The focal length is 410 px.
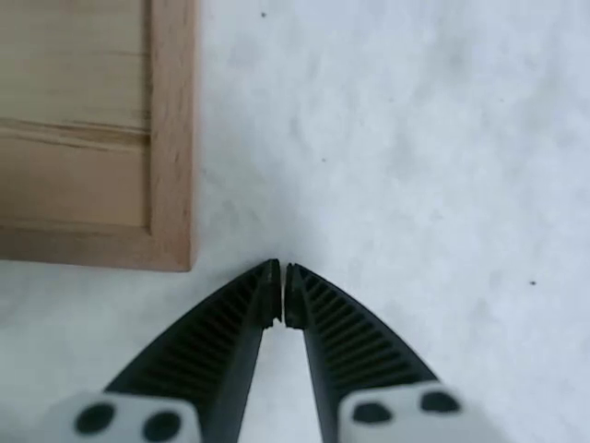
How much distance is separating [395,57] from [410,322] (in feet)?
0.24

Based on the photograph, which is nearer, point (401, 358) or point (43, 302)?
point (401, 358)

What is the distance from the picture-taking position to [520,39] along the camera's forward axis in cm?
10.6

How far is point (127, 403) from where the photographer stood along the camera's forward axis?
0.07m

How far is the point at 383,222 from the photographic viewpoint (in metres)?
0.12

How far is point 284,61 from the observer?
10.5cm

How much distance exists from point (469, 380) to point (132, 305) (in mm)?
105

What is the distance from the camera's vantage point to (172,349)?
89mm

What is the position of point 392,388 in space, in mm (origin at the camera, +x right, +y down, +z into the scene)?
(17, 31, 78)

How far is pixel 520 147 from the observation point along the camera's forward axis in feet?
0.37

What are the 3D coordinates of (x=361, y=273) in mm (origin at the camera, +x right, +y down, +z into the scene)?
(17, 15, 120)

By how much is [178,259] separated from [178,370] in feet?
0.11

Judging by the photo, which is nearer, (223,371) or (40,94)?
(223,371)

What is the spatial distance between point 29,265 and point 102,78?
0.184 ft

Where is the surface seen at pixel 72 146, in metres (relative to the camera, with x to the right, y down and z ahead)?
(-0.060, -0.020, 0.108)

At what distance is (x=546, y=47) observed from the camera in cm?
10.6

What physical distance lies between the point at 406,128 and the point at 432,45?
21 millimetres

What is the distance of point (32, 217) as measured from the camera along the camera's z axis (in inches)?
4.40

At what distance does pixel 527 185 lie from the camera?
11.5 centimetres

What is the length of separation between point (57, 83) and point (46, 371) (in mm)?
83

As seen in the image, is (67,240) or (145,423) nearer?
(145,423)
